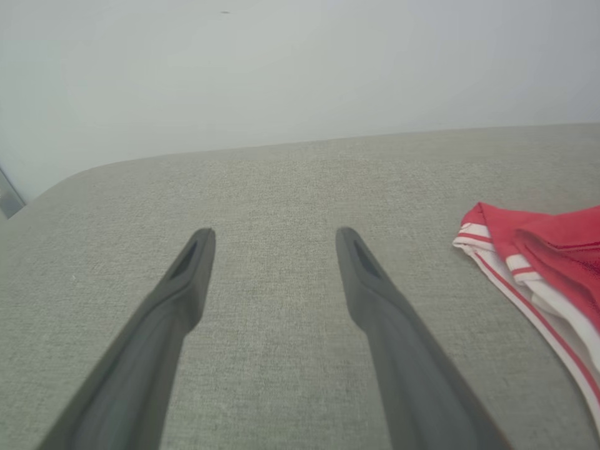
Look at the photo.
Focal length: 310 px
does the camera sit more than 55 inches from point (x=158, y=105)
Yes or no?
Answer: No
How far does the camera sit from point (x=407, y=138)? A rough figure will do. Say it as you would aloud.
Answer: Sixteen inches
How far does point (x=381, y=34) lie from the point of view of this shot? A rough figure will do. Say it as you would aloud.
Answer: Twenty inches
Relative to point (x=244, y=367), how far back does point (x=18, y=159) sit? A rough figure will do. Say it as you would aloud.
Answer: Twenty inches
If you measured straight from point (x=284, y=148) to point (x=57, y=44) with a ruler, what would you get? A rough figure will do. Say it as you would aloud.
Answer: Nineteen inches
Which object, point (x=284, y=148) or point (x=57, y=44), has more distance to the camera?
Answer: Point (x=57, y=44)
